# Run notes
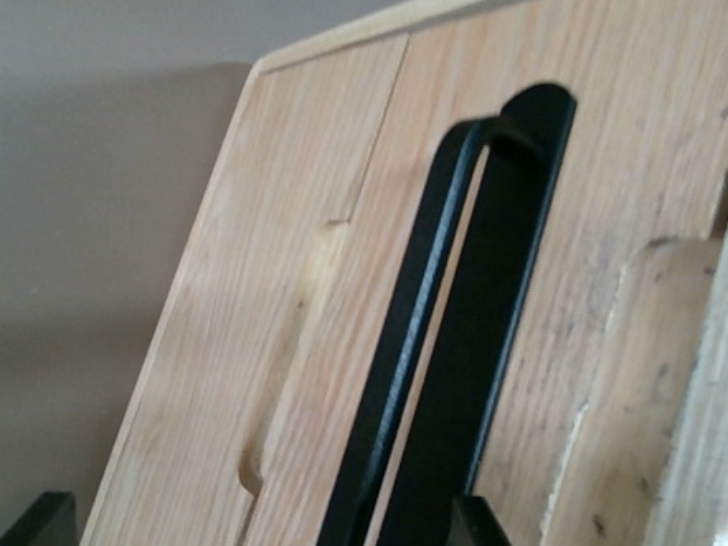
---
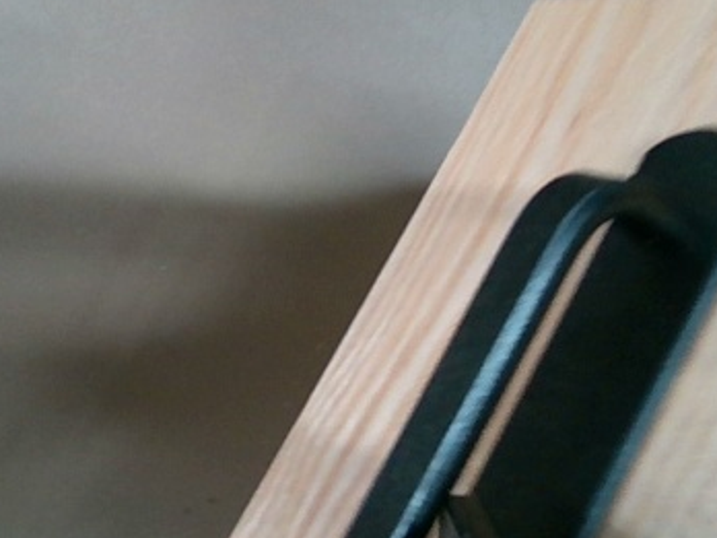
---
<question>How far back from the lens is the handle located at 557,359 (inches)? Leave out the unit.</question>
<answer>7.0</answer>
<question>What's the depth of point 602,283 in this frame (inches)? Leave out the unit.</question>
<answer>7.0</answer>
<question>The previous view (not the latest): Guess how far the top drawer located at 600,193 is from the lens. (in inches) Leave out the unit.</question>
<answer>7.0</answer>
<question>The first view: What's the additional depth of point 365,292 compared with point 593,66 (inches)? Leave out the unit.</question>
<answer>2.1</answer>
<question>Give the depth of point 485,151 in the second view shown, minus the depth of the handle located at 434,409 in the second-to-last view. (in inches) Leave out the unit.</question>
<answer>2.1</answer>
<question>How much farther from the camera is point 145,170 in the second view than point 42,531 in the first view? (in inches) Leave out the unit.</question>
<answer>9.2</answer>
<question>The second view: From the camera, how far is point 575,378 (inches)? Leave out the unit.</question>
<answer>6.8</answer>
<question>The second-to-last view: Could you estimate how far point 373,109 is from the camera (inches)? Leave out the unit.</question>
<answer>11.0</answer>
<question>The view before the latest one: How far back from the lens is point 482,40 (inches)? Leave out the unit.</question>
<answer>9.3</answer>
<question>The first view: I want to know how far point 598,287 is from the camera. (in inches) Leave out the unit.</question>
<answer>6.7</answer>
